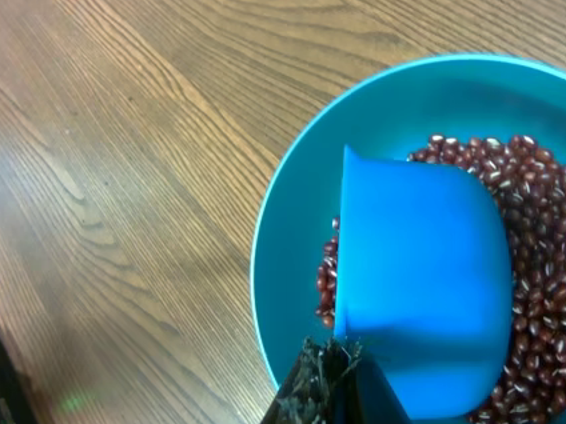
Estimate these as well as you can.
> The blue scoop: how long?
7.3 cm.
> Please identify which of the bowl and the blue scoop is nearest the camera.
The blue scoop.
